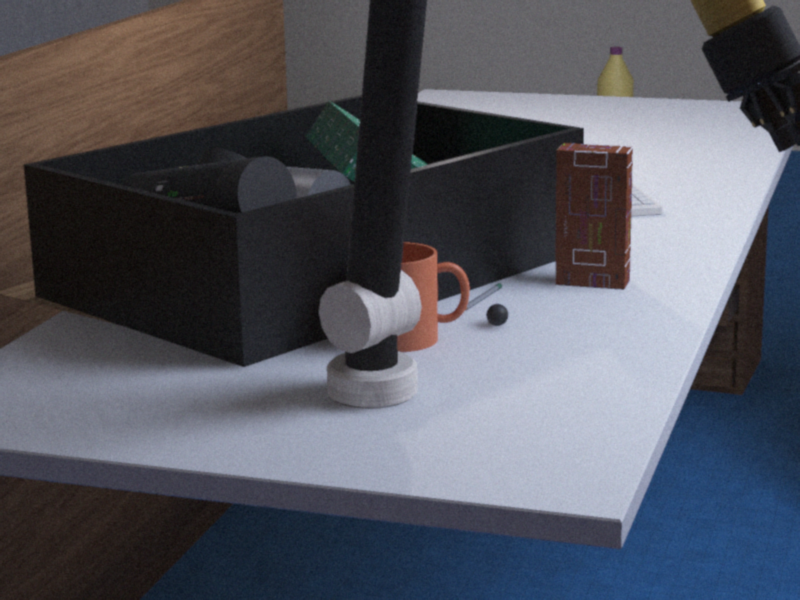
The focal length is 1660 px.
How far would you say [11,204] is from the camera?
2.487 metres

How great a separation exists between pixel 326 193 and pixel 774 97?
0.666m

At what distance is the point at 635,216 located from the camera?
2405 mm

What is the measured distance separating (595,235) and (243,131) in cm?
52.5

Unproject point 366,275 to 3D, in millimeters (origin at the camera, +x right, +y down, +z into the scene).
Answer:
(-34, -25, 1665)

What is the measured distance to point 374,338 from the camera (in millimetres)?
1673

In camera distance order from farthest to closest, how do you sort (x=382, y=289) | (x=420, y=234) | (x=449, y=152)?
1. (x=449, y=152)
2. (x=420, y=234)
3. (x=382, y=289)

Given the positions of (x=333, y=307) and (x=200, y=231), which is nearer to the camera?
(x=333, y=307)

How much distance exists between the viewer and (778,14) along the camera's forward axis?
130.8 cm

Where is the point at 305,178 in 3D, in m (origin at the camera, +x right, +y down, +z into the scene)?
(-0.117, -0.150, 2.043)

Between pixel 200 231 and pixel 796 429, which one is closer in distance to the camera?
pixel 200 231

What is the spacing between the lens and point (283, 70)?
3490 mm

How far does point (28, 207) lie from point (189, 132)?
0.845 ft

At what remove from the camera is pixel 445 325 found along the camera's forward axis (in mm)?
1947

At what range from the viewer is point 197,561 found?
3157mm

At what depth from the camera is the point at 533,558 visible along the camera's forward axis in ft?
10.308

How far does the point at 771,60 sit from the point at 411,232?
73.7cm
